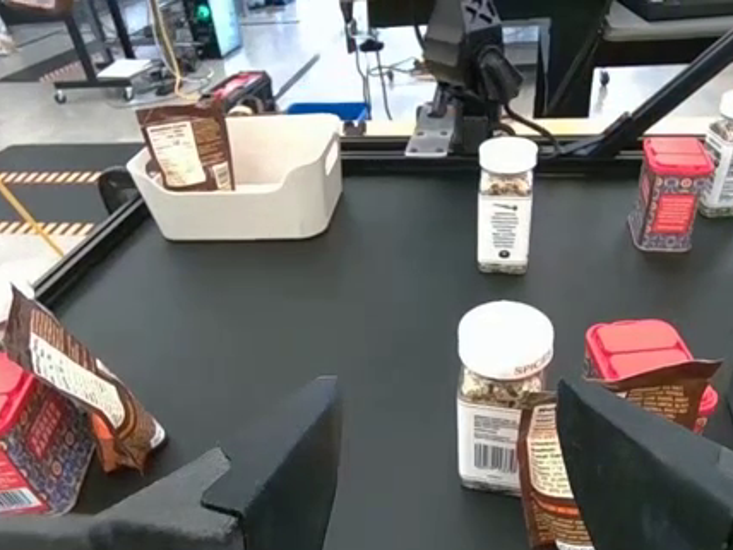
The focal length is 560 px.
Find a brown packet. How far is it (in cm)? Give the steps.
Location: (43, 348)
Edge pixels: (11, 309), (144, 461)
Apparent size = √((144 − 11)² + (461 − 309)²) = 202 px
Actual size ≈ 11.6 cm
Depth = focal length × actual size ÷ apparent size = 560 × 11.6 ÷ 202 = 32.2 cm
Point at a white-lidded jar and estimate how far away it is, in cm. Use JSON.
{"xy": [504, 331], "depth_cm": 26.7}
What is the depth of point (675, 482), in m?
0.067
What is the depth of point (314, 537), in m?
0.087
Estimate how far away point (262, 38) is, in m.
4.850
